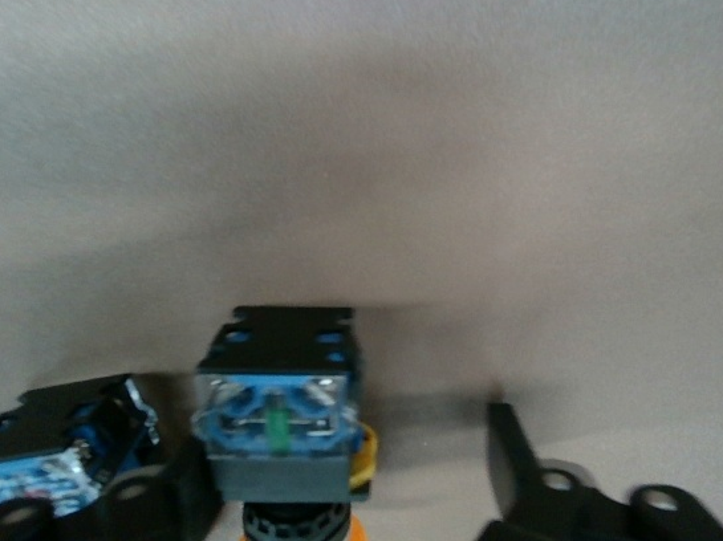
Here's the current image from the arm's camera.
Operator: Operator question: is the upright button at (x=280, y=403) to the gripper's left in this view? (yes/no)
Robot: yes
